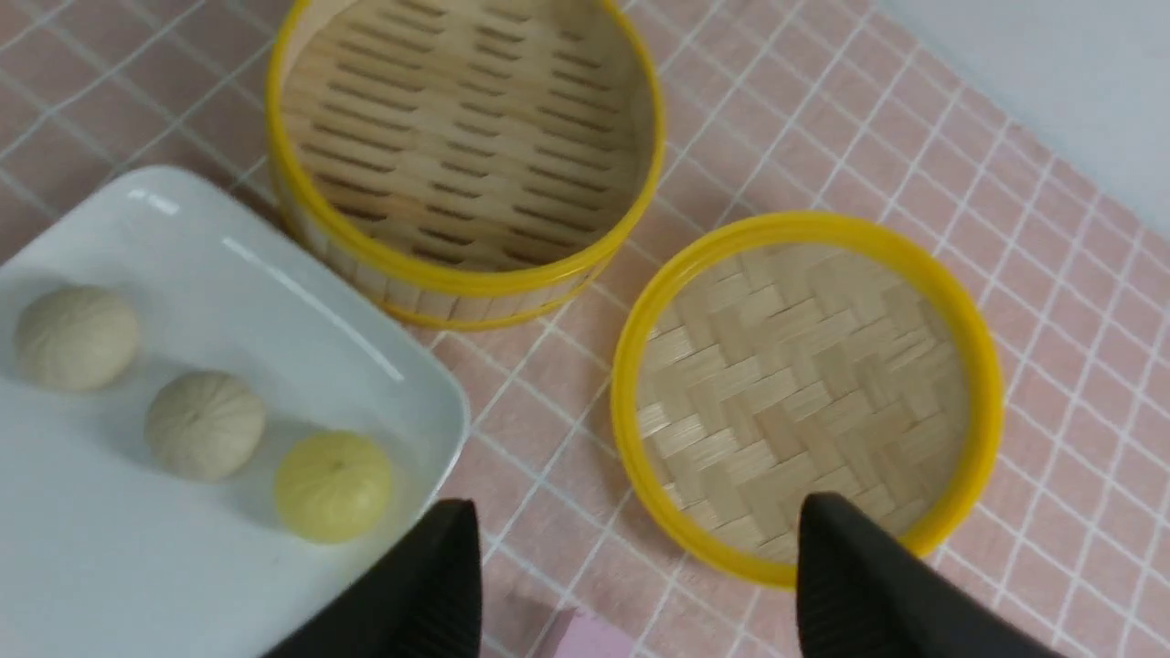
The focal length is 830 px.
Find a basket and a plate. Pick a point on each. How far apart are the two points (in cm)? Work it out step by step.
Basket: pixel (469, 140), depth ≈ 50.2 cm
Plate: pixel (156, 567), depth ≈ 40.4 cm
Gap across the image ≈ 26.9 cm
Depth gap = 50.2 − 40.4 = 9.8 cm
Total distance = √(gap across the image² + depth gap²) = √(26.9² + 9.8²) = 28.6 cm
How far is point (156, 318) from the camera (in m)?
0.441
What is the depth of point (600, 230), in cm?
49.7
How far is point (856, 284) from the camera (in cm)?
51.7
